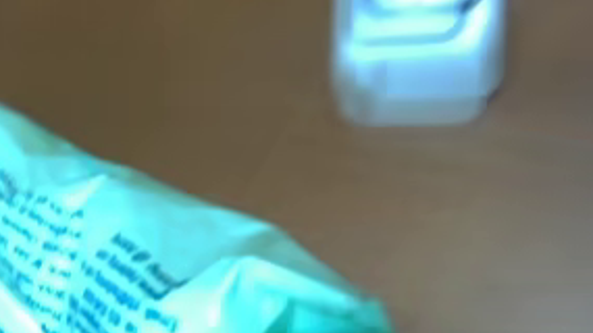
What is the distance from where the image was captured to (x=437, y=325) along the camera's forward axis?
1.328ft

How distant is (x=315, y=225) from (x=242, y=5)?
0.200 meters

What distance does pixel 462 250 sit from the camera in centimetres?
41.9

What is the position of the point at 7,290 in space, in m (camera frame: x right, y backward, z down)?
(-0.047, -0.104, 0.020)

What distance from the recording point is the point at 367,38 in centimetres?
42.7

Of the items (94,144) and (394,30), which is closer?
(394,30)

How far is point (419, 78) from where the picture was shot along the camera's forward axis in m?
0.433

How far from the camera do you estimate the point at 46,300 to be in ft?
0.303

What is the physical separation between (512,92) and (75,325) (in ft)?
1.338

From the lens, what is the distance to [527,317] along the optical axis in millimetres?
393

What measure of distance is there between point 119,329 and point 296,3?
477 millimetres

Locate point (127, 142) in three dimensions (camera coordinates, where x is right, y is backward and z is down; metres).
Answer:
(-0.134, -0.526, -0.019)

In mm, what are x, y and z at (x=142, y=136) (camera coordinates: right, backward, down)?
(-122, -524, -23)

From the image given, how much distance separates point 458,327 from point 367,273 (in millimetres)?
64

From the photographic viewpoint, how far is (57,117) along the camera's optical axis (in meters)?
0.560

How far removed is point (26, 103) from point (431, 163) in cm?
35.2

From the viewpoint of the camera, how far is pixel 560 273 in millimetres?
399

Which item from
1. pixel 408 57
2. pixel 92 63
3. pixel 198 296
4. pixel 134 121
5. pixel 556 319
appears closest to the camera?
pixel 198 296

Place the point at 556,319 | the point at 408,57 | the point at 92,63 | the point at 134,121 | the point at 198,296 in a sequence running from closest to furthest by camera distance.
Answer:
the point at 198,296 < the point at 556,319 < the point at 408,57 < the point at 134,121 < the point at 92,63

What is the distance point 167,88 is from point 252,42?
76mm

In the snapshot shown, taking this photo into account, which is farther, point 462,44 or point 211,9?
point 211,9

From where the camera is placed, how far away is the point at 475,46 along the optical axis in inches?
16.06
